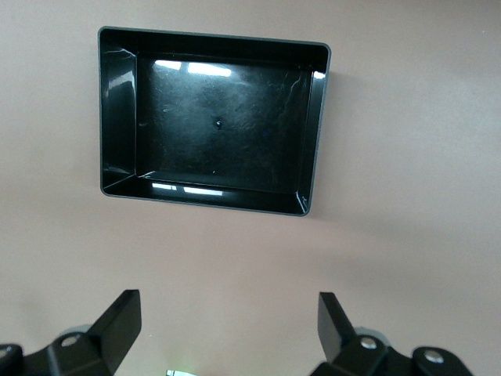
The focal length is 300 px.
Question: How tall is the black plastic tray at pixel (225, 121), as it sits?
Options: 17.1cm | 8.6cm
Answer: 8.6cm

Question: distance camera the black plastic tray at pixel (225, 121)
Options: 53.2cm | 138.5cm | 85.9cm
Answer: 53.2cm

